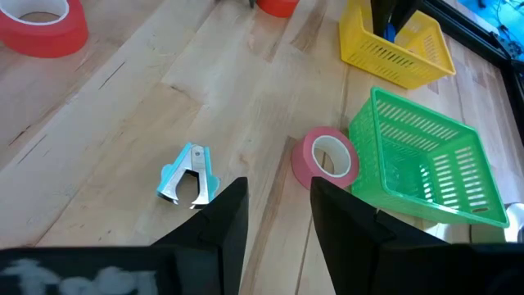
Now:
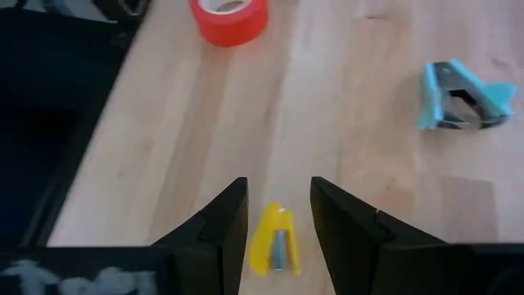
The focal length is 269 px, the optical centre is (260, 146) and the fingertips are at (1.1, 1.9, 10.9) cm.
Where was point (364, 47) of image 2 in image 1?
[154, 109]
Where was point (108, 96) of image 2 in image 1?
out of view
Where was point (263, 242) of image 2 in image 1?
out of view
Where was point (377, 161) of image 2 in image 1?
[105, 212]
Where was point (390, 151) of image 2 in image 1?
[122, 207]
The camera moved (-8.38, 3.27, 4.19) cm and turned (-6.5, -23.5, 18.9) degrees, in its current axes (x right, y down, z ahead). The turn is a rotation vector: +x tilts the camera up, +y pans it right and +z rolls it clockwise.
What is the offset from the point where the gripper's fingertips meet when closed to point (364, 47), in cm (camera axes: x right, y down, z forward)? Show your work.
Same point in image 1: (154, 109)
Lens distortion: small
Without the rotation = (154, 109) rotated by (6.5, 23.5, -18.9) degrees = (256, 98)
Shift in x = 256 - 364 = -108 px
Pixels from centre = 256 - 260 = -4 px
Depth = (focal length * move right - pixels from centre * move ahead) / shift = (269 * (-8.38) - (-4) * 4.19) / (-108) = (-2254.22 - (-16.76)) / (-108) = -2237.46 / (-108) = 20.7 cm
Right of the camera ≈ 8.1 cm
Down from the camera ≈ -7.7 cm
Offset = (right, down, depth) - fingertips = (8.1, -7.7, 20.7) - (1.1, 1.9, 10.9) = (7.0, -9.6, 9.8) cm
Between the fingers? no
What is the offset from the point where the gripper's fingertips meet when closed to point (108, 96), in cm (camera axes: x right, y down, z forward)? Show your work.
Same point in image 1: out of view, so can't triangulate
Depth by eye ≈ 22.2 cm
Right of the camera ≈ -12.7 cm
Down from the camera ≈ -4.2 cm
Offset = (right, down, depth) - fingertips = (-12.7, -4.2, 22.2) - (1.1, 1.9, 10.9) = (-13.8, -6.1, 11.3) cm
Between the fingers? no
